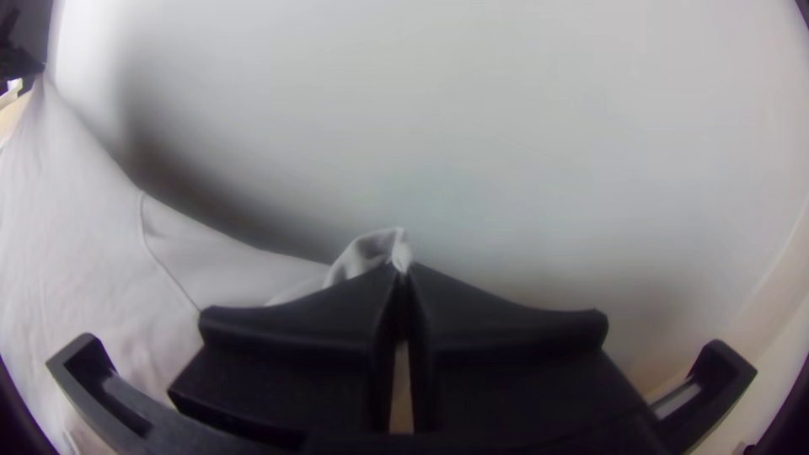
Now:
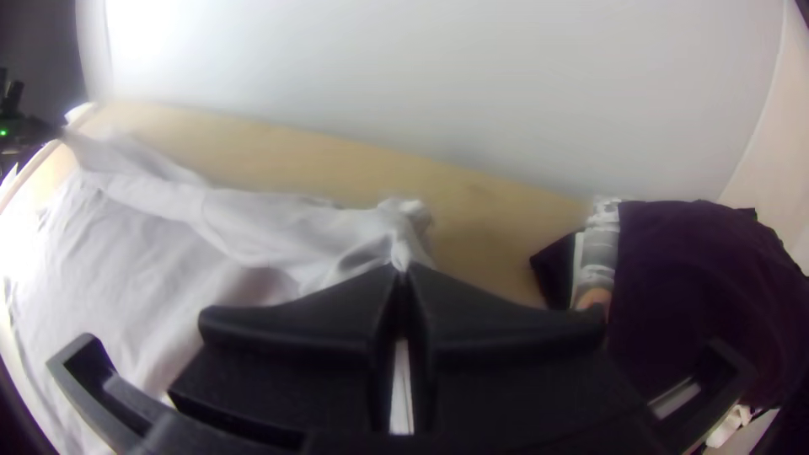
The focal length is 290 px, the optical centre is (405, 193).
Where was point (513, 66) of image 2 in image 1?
[525, 195]
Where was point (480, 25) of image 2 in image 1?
[486, 102]
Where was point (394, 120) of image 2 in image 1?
[295, 236]
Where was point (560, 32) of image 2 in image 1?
[624, 147]
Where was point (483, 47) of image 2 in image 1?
[479, 148]
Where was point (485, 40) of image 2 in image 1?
[488, 134]
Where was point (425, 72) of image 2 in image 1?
[356, 173]
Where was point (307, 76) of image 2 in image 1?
[183, 127]
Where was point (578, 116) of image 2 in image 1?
[597, 280]
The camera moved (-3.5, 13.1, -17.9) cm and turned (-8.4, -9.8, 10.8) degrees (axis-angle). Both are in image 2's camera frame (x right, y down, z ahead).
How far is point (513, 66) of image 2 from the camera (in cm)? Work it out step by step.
Match in image 1: (525, 195)
Lens distortion: too large to triangulate
Depth ~ 35.9 cm
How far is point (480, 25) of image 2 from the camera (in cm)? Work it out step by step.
Match in image 1: (486, 102)
Lens distortion: too large to triangulate
Depth ~ 33.4 cm
